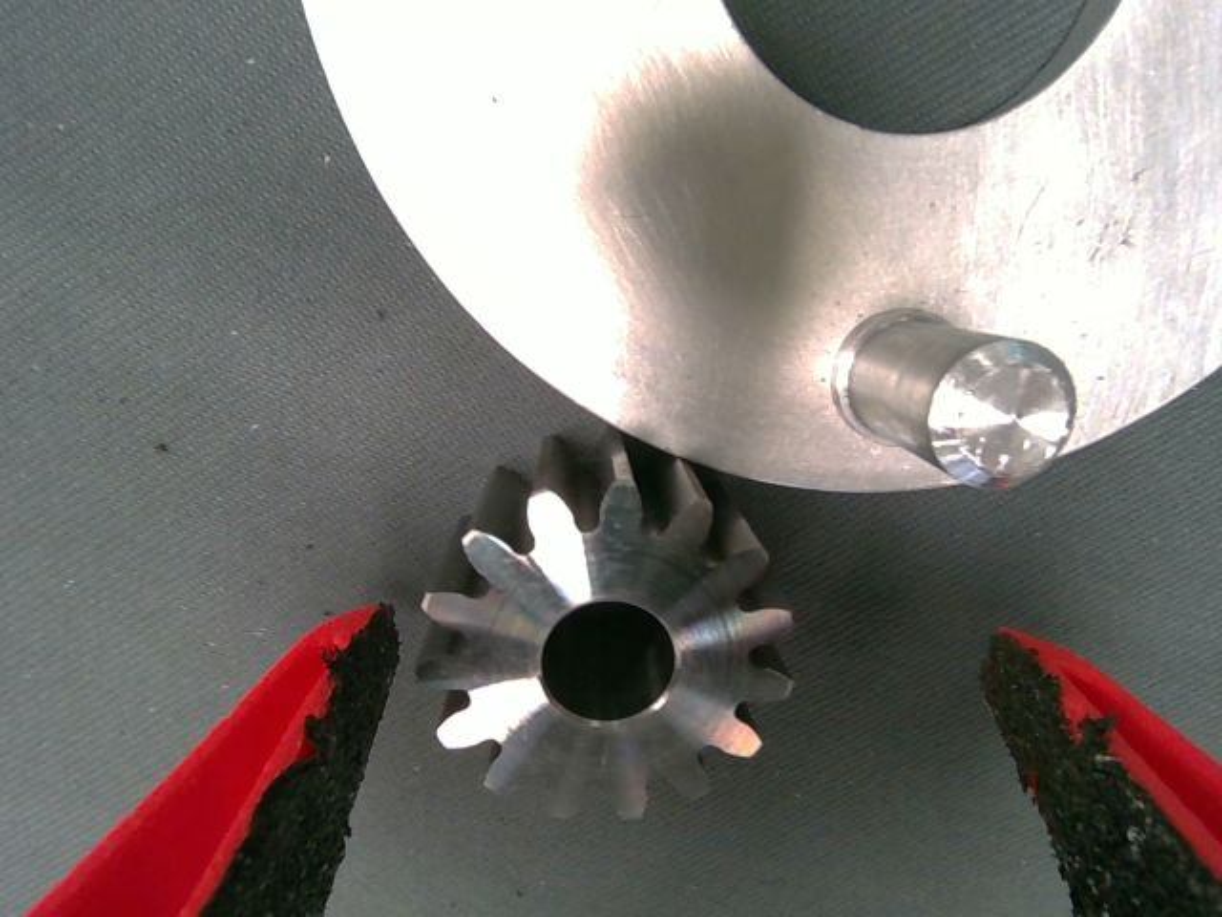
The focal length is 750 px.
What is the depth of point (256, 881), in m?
0.063
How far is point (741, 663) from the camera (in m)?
0.082
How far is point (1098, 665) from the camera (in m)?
0.115
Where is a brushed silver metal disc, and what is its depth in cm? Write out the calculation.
Location: (673, 237)
Edges: (763, 67), (763, 478)
Span in the image = 478 - 67 = 411 px
True span ≈ 4.7 cm
Distance from the camera = focal length × true span / span in the image = 750 × 4.7 / 411 = 8.6 cm
